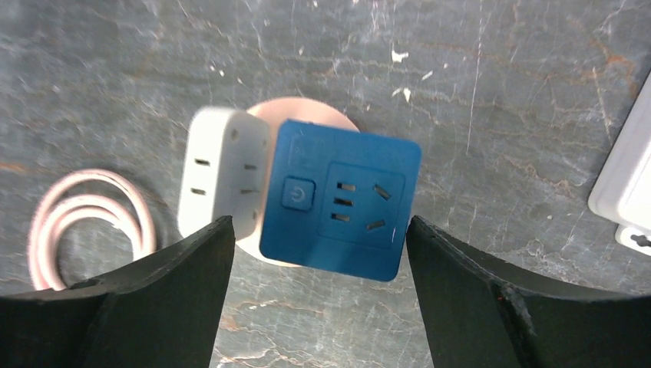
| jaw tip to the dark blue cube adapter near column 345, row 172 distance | 29 mm. |
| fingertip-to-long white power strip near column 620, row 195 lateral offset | Right: 169 mm. |
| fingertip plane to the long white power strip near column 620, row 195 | 31 mm. |
